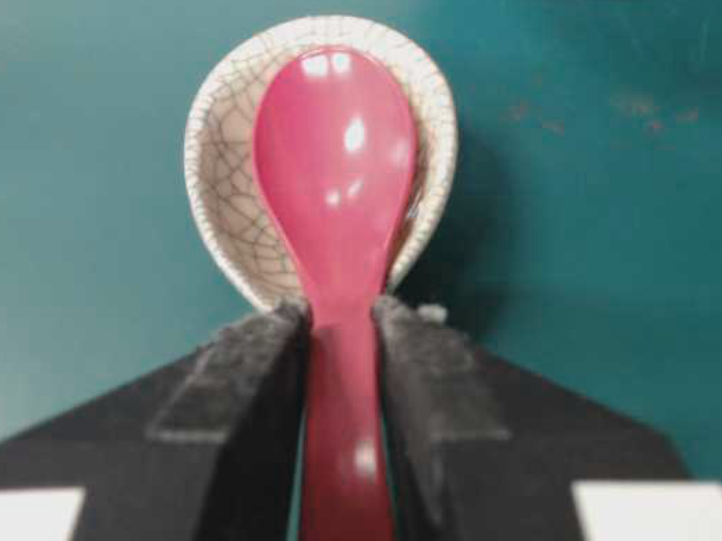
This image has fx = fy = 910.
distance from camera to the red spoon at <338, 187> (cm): 19.7
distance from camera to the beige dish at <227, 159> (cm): 21.3
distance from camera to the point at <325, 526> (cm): 13.8
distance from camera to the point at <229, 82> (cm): 21.6
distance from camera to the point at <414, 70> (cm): 21.4
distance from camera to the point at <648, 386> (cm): 19.5
